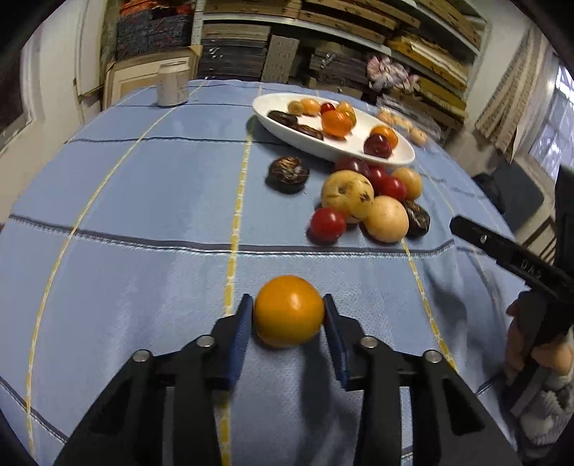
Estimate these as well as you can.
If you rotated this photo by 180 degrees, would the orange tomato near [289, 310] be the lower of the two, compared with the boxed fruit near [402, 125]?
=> no
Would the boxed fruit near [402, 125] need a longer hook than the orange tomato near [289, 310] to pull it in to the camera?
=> yes
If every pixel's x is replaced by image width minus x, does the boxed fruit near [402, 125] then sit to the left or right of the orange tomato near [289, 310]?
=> left
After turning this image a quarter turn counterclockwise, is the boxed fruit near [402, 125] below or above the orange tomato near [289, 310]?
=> above
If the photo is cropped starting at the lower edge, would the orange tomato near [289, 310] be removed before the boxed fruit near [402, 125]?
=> yes
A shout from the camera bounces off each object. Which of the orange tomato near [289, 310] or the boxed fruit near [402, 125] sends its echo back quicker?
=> the orange tomato
